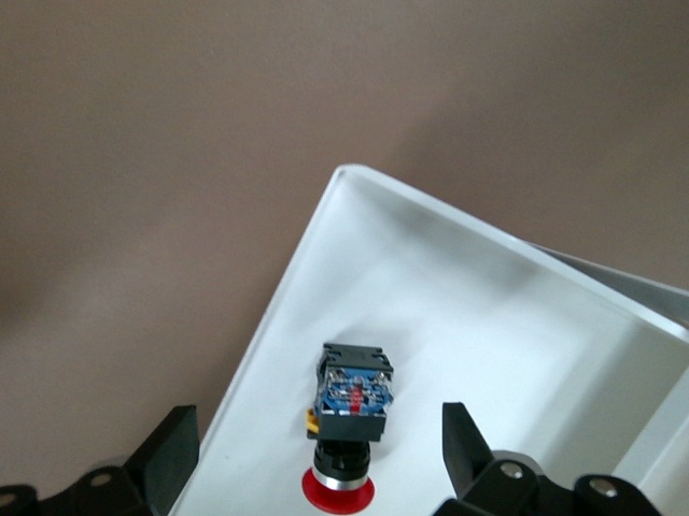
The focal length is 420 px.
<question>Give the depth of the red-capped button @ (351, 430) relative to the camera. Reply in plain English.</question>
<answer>In this image, the depth of the red-capped button @ (351, 430) is roughly 20.1cm.</answer>
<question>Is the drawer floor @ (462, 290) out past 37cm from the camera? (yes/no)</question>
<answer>no</answer>
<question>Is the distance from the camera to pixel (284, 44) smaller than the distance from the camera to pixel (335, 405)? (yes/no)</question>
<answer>no</answer>
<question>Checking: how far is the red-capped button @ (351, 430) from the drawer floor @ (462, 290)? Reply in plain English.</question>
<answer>A straight line from the red-capped button @ (351, 430) to the drawer floor @ (462, 290) would be 9.1cm long.</answer>
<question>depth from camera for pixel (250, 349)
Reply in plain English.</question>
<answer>The estimated depth of pixel (250, 349) from the camera is 21.9cm.</answer>
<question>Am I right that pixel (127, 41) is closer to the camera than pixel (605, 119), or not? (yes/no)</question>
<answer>yes</answer>
